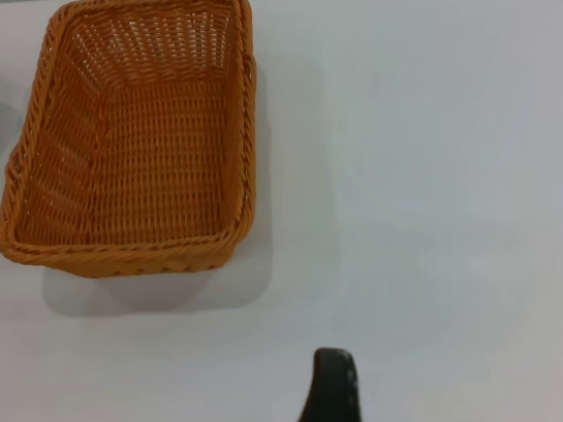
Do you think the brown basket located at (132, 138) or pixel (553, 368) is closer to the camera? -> pixel (553, 368)
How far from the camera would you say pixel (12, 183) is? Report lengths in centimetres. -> 49.7 cm
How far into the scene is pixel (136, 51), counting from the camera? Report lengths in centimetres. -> 65.6 cm
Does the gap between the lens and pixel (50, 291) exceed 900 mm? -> nope
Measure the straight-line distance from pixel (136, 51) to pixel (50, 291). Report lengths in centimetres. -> 26.7 cm
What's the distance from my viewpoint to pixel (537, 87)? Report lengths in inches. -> 25.2 in
